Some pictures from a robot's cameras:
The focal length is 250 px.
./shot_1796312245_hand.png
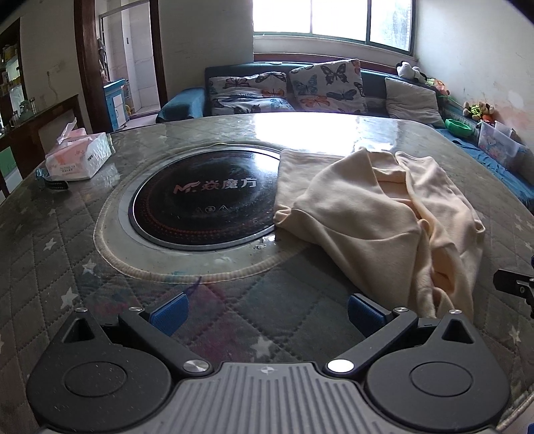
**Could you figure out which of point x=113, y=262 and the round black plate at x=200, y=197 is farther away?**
The round black plate at x=200, y=197 is farther.

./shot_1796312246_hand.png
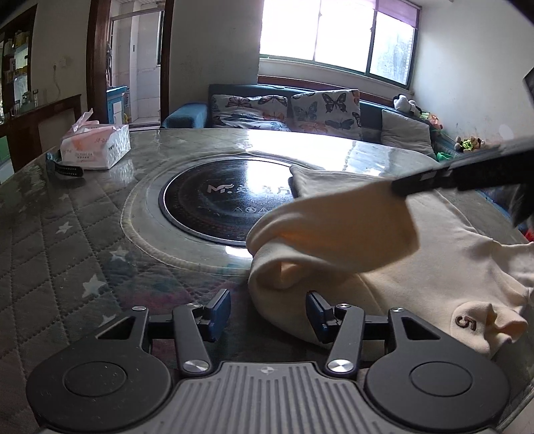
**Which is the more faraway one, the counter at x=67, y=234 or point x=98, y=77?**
That's point x=98, y=77.

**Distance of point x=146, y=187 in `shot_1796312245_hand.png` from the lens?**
It's about 32.6 cm away.

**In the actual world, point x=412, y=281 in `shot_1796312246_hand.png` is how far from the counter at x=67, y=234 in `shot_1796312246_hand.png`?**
It comes to 36.6 cm.

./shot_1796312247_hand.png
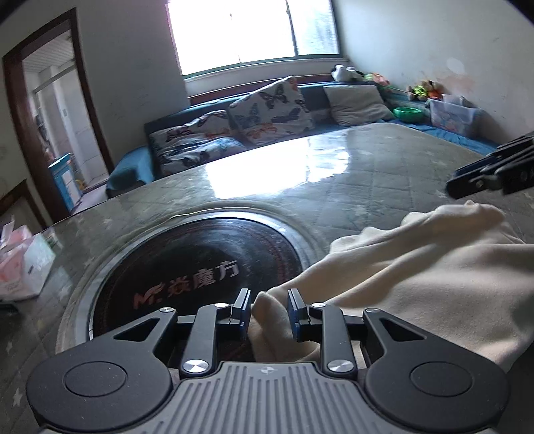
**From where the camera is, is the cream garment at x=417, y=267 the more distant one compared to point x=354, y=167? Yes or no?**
No

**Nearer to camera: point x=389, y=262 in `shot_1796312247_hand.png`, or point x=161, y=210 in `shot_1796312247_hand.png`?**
That's point x=389, y=262 in `shot_1796312247_hand.png`.

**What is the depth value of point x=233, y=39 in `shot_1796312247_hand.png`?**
That's 210.3 cm.

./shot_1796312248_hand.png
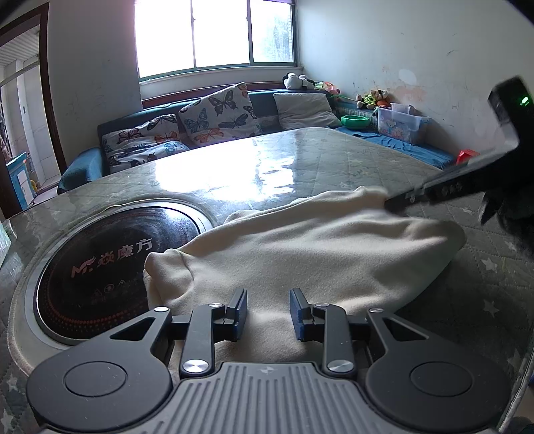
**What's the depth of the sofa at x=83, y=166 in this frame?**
Depth: 105.6 cm.

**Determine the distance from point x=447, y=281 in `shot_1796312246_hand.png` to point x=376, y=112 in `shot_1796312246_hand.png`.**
Around 226.4 cm.

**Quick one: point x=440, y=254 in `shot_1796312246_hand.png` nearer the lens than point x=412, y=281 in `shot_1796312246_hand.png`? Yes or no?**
No

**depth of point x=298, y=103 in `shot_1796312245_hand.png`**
It's roughly 174.4 cm from the lens.

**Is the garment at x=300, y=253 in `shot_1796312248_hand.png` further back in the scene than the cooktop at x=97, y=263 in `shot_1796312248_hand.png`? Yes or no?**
No

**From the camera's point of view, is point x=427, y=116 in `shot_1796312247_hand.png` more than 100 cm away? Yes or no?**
Yes

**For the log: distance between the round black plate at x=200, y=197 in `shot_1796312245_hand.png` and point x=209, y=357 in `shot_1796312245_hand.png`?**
Approximately 20.5 cm.

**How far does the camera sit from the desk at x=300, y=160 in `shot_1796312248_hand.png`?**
It's roughly 45.1 cm from the lens.

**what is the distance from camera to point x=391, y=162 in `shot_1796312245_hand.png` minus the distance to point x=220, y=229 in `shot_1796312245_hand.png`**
Depth difference is 7.8 cm.

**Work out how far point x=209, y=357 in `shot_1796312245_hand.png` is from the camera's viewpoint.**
About 15.3 cm.

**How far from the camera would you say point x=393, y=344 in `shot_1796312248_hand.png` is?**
6.6 cm, roughly.

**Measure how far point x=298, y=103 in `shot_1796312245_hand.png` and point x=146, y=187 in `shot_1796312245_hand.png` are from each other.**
Estimated: 176.1 cm.

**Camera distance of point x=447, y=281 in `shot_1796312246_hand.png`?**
About 20.3 cm.

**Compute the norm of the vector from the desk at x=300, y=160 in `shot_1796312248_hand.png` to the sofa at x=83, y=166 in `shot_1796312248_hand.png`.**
Estimated: 126.5 cm.

